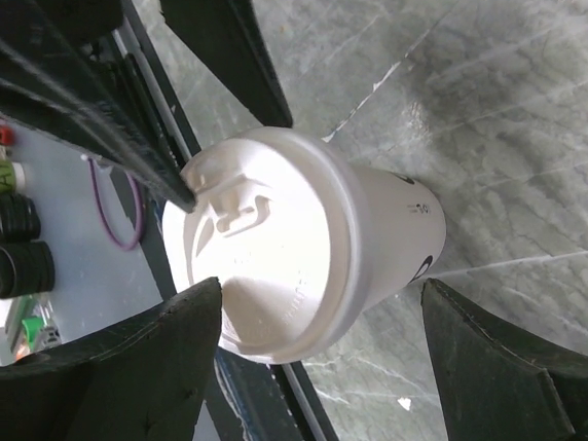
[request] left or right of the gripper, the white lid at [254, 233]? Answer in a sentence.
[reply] From the hand's current position, the white lid at [254, 233] is to the left.
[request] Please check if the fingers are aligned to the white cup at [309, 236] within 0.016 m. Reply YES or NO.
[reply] NO
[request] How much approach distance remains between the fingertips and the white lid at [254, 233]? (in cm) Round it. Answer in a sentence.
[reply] The forward distance from the fingertips along the approach axis to the white lid at [254, 233] is 1 cm.
